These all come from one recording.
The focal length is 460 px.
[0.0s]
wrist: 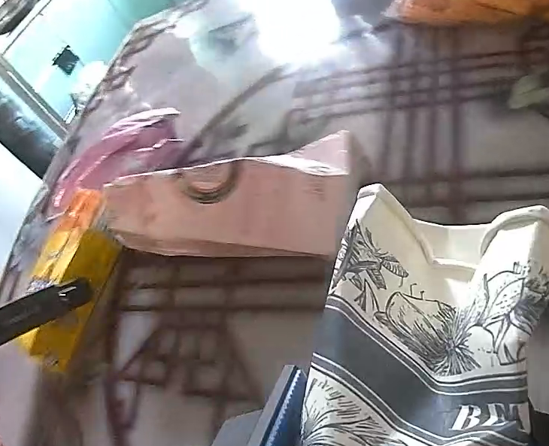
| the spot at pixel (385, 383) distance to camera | 3.7 inches. |
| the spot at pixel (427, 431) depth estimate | 3.3 inches. |
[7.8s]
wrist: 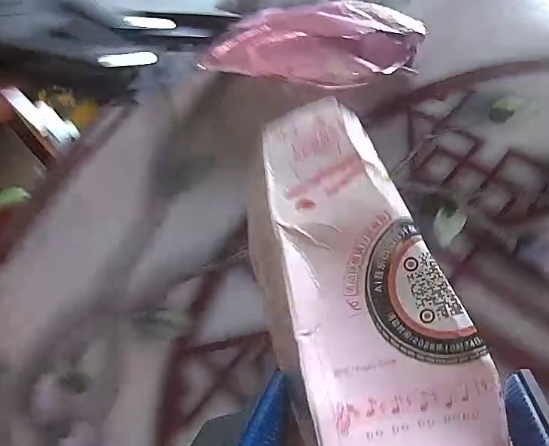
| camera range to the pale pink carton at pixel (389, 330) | 4.5 inches. |
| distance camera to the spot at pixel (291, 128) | 6.5 inches. |
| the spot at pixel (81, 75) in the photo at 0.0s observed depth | 76.7 inches. |
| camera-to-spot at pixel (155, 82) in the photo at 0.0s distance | 19.7 inches. |
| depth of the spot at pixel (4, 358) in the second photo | 10.9 inches. |
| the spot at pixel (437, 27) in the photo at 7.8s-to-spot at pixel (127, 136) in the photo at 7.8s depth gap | 2.6 inches. |
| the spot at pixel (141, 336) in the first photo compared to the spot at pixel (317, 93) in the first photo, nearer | The spot at pixel (141, 336) in the first photo. |
